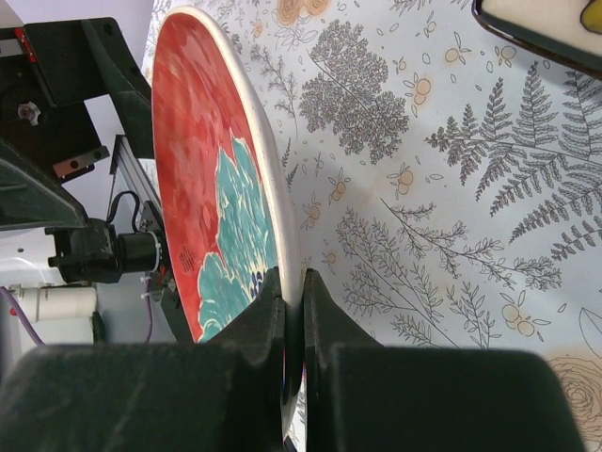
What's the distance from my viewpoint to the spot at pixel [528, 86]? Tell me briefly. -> The spot at pixel [528, 86] has a depth from the camera of 0.195 m.
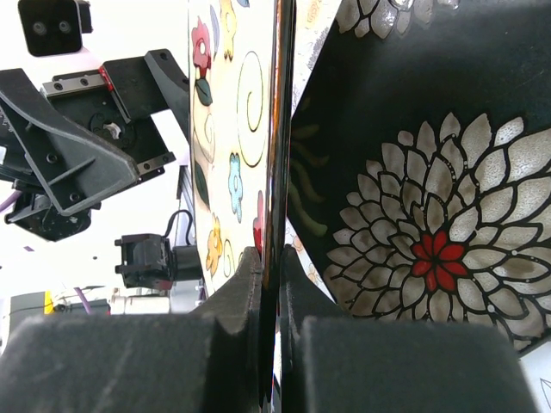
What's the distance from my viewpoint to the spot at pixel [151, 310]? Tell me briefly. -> The spot at pixel [151, 310] has a depth from the camera of 1.024 m.
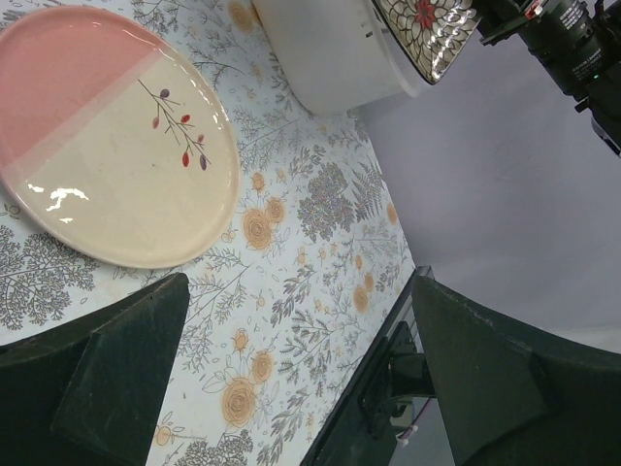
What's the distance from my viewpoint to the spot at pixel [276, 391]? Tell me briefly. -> The spot at pixel [276, 391] has a depth from the camera of 0.386 m.
